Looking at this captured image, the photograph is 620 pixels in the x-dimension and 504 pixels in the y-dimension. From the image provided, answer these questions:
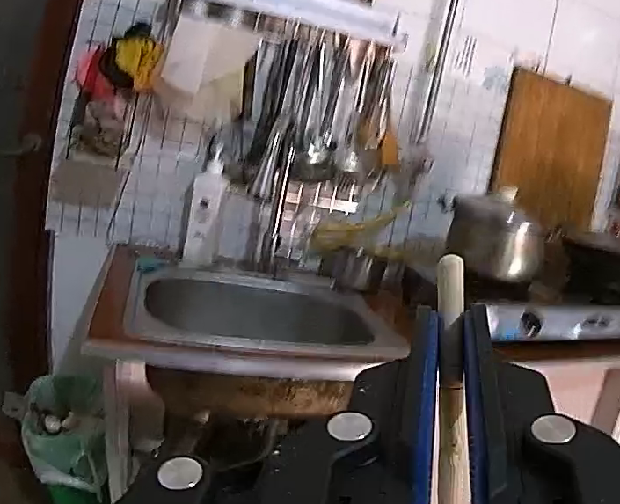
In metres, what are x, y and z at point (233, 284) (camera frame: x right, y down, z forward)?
(-0.176, 0.075, 1.232)

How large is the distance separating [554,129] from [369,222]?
68.2 cm

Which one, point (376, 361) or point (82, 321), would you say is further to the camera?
point (82, 321)

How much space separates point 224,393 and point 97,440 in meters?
0.373

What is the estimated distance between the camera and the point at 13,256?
4.246 feet

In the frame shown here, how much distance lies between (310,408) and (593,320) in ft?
2.247

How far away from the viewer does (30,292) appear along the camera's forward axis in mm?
1324

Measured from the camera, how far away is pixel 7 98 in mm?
1198

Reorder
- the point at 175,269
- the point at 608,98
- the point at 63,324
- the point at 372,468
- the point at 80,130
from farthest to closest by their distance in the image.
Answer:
the point at 608,98, the point at 63,324, the point at 175,269, the point at 80,130, the point at 372,468

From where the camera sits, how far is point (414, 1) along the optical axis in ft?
4.462

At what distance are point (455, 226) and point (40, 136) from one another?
3.469 feet

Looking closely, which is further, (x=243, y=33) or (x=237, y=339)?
(x=243, y=33)

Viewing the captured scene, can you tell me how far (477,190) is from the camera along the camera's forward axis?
5.070ft

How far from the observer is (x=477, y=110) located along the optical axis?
4.877 ft

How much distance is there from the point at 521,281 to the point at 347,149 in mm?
534

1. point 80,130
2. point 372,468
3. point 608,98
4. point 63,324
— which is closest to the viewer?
point 372,468

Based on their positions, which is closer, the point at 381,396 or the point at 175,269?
the point at 381,396

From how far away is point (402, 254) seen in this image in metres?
1.424

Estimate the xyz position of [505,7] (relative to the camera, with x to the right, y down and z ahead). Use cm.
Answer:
(55.9, -73.0, 142.5)

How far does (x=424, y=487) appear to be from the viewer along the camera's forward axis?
7.1 cm

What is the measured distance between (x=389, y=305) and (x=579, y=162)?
2.821 feet

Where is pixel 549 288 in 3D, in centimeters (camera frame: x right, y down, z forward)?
(60.3, 10.1, 129.1)

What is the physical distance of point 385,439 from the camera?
0.080 metres
